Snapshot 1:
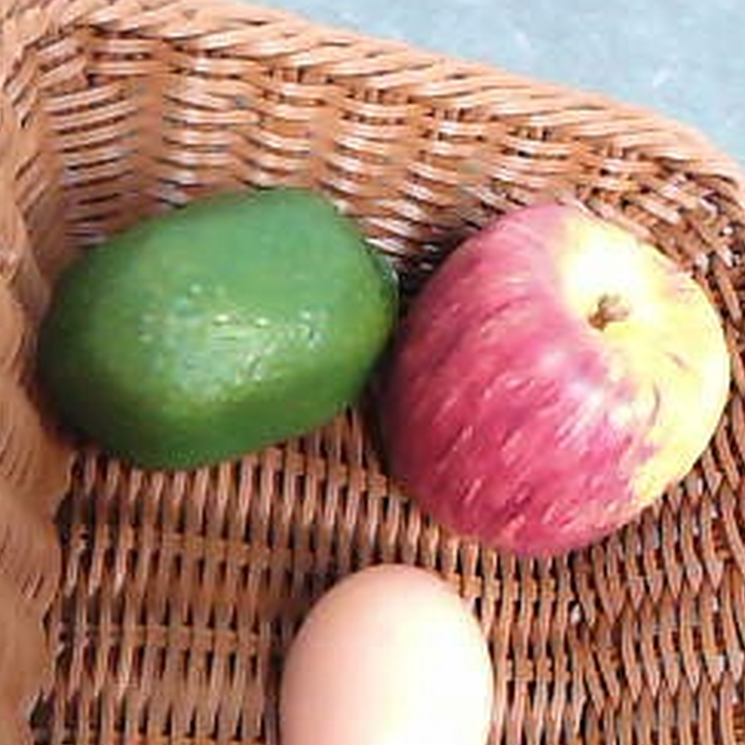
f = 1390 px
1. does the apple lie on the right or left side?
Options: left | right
right
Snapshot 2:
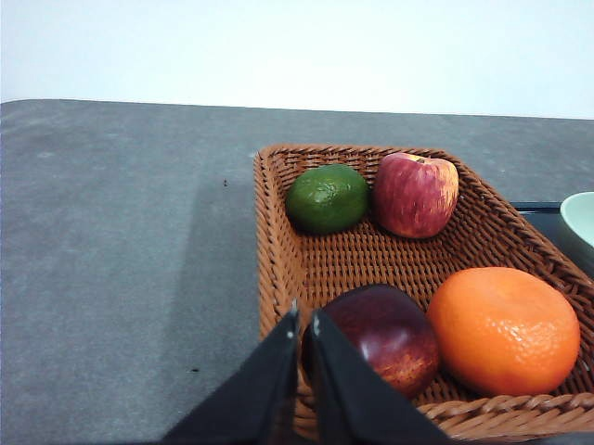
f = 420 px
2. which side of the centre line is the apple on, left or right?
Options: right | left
right
